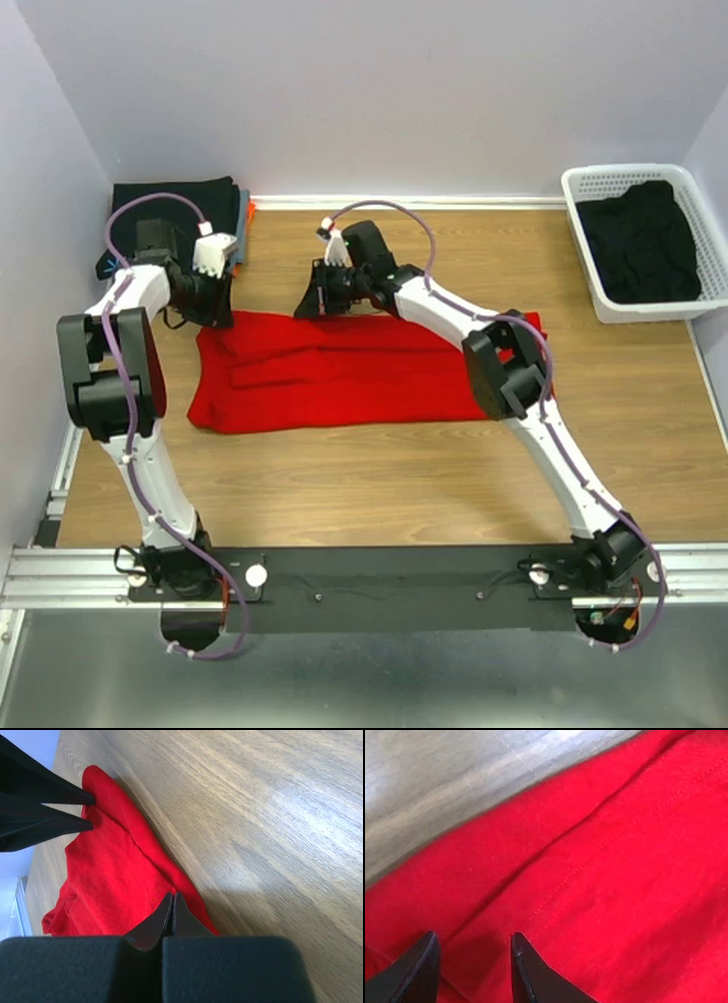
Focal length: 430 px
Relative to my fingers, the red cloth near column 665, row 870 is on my right.
